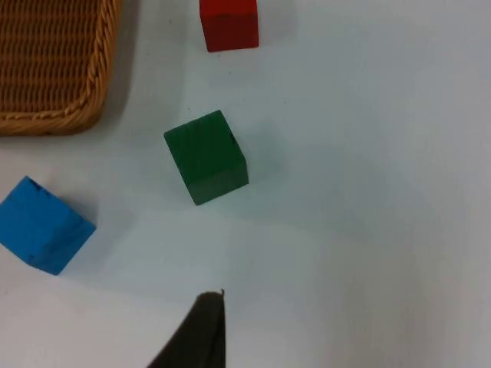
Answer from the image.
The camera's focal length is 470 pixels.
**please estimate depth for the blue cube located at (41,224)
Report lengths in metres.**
The depth of the blue cube located at (41,224) is 0.340 m.

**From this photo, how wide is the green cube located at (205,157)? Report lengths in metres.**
Edge to edge, the green cube located at (205,157) spans 0.048 m.

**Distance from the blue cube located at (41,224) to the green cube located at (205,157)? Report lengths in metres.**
The green cube located at (205,157) and the blue cube located at (41,224) are 0.128 m apart.

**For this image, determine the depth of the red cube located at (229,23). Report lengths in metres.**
The red cube located at (229,23) is at a depth of 0.405 m.

